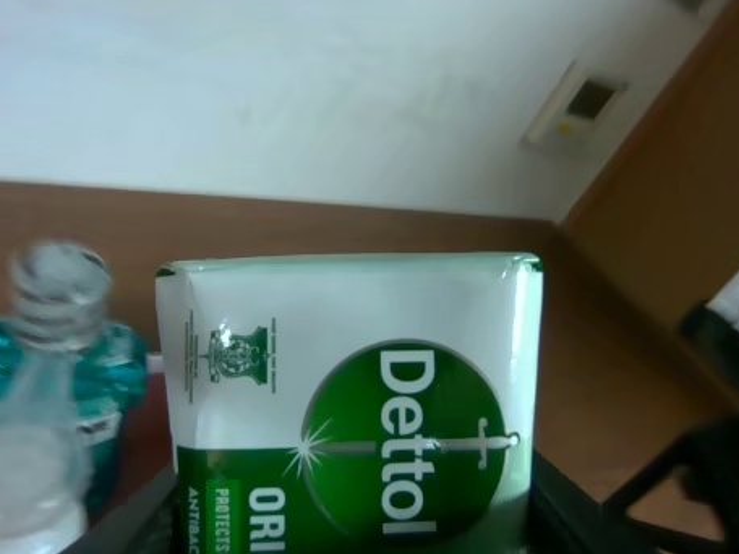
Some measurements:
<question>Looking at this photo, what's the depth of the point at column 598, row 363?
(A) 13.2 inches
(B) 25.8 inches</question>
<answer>(B) 25.8 inches</answer>
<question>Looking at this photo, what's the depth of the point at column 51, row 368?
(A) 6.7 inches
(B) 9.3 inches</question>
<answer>(A) 6.7 inches</answer>
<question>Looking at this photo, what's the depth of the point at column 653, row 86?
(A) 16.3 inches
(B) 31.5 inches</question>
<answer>(B) 31.5 inches</answer>
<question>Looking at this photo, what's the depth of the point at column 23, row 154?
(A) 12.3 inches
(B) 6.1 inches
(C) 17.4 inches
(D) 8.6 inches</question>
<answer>(C) 17.4 inches</answer>
